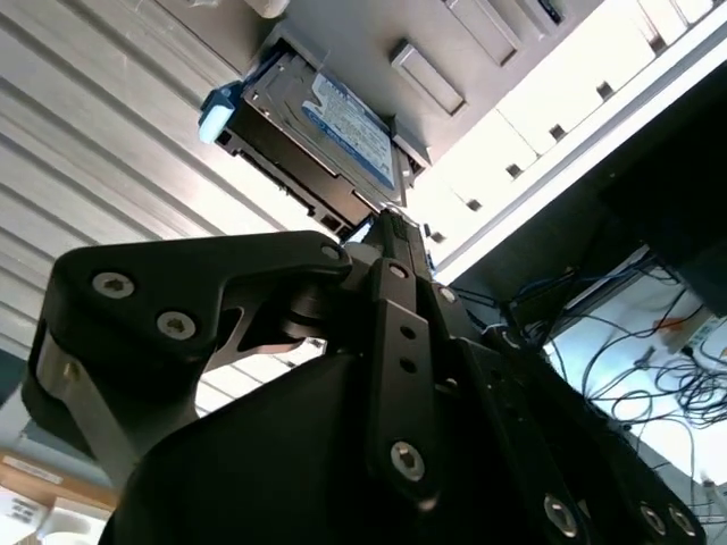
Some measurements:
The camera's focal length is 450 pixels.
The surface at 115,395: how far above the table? Approx. 277 mm
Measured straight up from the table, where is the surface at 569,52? Approx. 0 mm
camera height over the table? Approx. 325 mm
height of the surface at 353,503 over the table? Approx. 290 mm
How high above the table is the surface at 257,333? Approx. 244 mm
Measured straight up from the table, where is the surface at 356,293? Approx. 234 mm
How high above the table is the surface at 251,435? Approx. 284 mm
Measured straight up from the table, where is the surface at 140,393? Approx. 276 mm
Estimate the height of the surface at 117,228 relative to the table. Approx. 0 mm
